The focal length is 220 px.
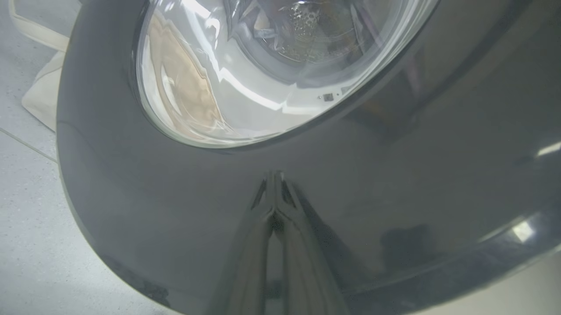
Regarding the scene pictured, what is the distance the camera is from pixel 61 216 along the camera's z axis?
0.452m

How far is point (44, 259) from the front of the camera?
42.4 cm

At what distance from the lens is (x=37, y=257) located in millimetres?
416

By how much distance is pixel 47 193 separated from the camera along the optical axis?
42.8 centimetres

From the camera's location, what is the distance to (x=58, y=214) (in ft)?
1.468

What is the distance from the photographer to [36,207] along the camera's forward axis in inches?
16.15
